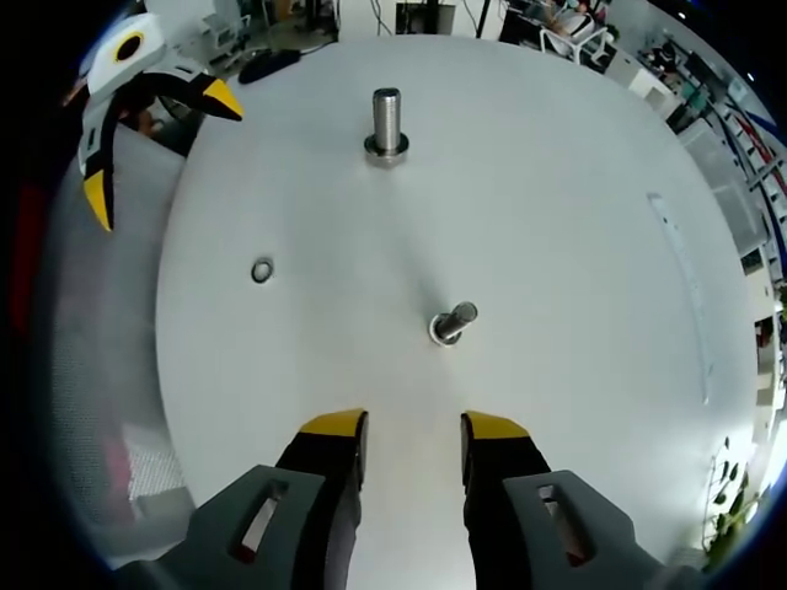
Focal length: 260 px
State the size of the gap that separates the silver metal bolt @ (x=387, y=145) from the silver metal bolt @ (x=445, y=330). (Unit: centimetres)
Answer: 11.7 cm
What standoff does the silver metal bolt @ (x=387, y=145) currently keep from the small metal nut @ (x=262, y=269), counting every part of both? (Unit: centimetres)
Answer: 10.5 cm
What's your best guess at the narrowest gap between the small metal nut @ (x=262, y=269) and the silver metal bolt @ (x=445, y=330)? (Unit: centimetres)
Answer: 11.2 cm
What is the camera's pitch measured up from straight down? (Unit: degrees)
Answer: 16°
